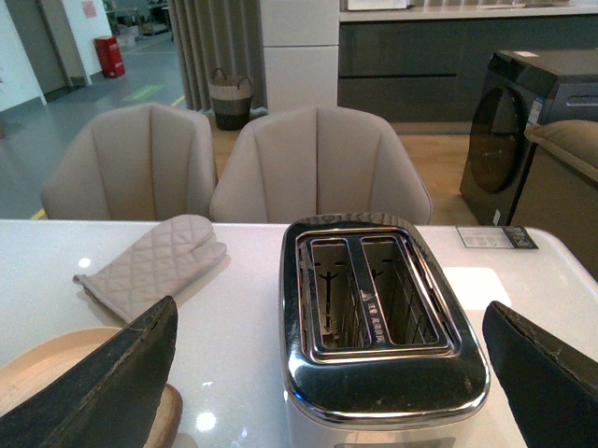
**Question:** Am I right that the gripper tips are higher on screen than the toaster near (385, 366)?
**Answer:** Yes.

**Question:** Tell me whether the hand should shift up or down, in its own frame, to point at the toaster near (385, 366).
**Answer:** Down.

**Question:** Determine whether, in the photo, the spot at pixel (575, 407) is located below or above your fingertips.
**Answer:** Below.

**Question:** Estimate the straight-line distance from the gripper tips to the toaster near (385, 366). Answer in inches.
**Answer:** 7.6 in.

